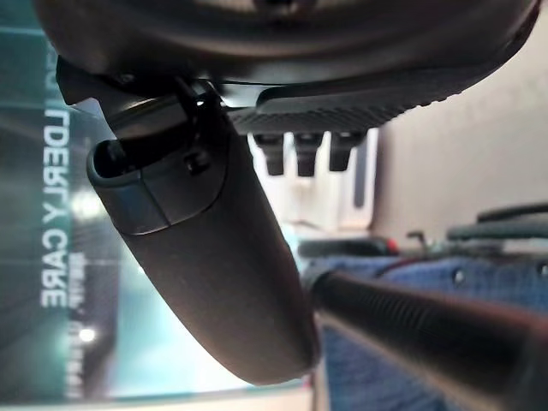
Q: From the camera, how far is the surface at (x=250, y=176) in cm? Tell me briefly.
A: About 7.3 cm.
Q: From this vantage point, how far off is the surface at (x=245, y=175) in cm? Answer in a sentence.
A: That's 7.1 cm.
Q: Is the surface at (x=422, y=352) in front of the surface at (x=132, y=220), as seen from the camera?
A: no
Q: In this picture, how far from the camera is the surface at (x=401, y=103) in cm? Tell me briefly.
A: Looks like 6.3 cm.
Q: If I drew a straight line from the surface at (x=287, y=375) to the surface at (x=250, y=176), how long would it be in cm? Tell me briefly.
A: Approximately 7.6 cm.
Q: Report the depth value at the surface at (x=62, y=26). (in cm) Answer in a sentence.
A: The depth is 4.4 cm.
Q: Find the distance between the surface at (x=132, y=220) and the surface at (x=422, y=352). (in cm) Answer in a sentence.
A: I get 11.3 cm.
